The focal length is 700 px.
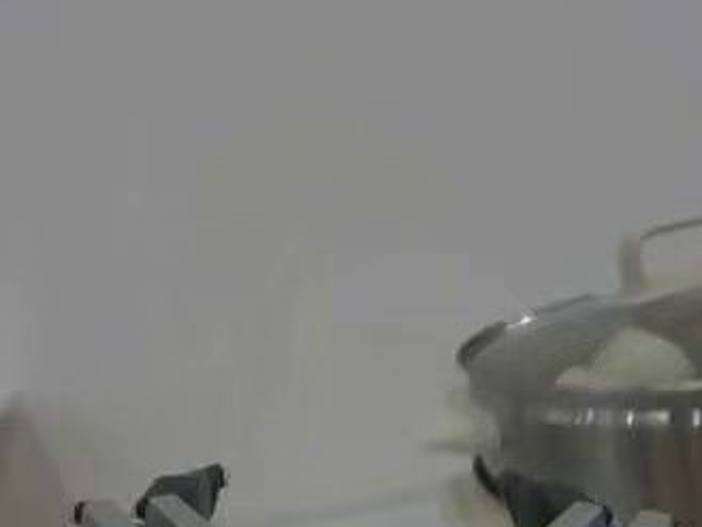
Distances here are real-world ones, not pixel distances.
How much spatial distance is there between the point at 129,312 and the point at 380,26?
40.3cm

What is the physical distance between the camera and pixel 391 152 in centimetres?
74.5

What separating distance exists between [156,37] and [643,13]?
495 millimetres

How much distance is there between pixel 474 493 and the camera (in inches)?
16.89

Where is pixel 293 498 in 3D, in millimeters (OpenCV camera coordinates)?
(-65, 262, 767)

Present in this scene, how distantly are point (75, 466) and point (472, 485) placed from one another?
1.691 feet

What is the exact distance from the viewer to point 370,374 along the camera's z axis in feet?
2.50

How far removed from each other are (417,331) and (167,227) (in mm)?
291

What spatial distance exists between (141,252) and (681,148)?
1.890ft

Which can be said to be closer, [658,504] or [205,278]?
[658,504]

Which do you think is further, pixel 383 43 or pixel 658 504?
pixel 383 43

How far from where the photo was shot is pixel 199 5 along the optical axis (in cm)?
74.0

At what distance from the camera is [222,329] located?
75.9cm

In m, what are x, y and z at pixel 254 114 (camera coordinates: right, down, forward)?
(-0.101, -0.155, 0.745)

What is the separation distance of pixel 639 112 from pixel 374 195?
0.28m

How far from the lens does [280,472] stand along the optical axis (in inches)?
30.18

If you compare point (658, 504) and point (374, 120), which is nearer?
point (658, 504)

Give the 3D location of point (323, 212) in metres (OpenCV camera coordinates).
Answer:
(-0.030, -0.053, 0.751)

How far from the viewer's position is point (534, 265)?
0.75 m

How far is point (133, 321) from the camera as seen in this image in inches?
29.91

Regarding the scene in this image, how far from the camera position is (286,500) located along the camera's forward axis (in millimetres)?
768
